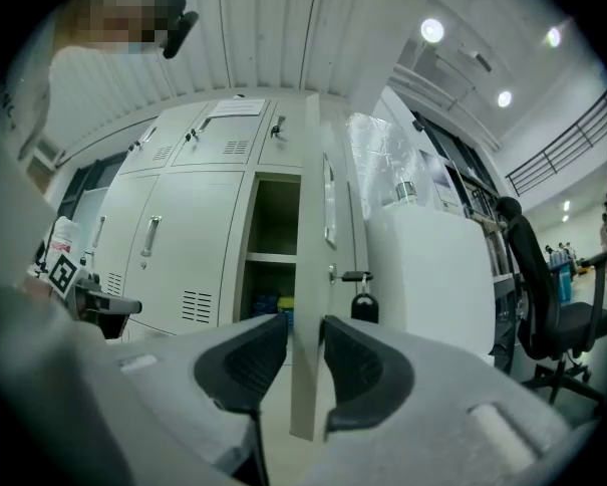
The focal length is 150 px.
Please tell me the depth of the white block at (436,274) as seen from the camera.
Depth: 11.3 in.

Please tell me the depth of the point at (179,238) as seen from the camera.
Depth: 12.1 in.

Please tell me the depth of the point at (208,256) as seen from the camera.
Depth: 12.1 in.

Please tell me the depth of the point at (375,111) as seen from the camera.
Depth: 56.4 in.

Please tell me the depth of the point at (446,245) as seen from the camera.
Depth: 12.4 in.

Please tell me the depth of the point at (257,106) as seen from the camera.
Depth: 18.9 in.

